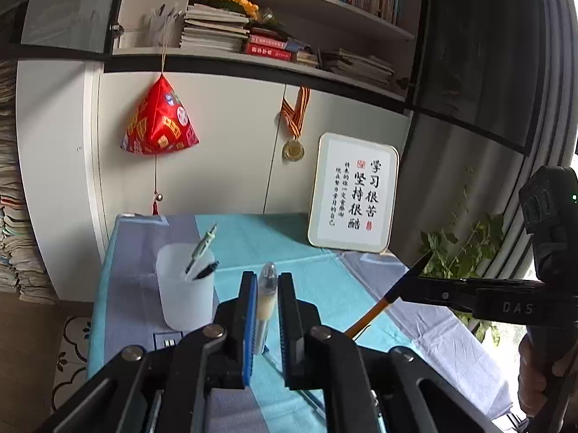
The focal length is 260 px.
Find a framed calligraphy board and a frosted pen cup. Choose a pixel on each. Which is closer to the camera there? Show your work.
Framed calligraphy board: at (353, 193), depth: about 53.6 cm
Frosted pen cup: at (186, 292), depth: about 27.0 cm
Compare the depths: 27.0 < 53.6
Answer: frosted pen cup
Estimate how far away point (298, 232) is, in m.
0.577
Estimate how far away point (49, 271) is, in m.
0.648
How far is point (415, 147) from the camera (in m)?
0.937
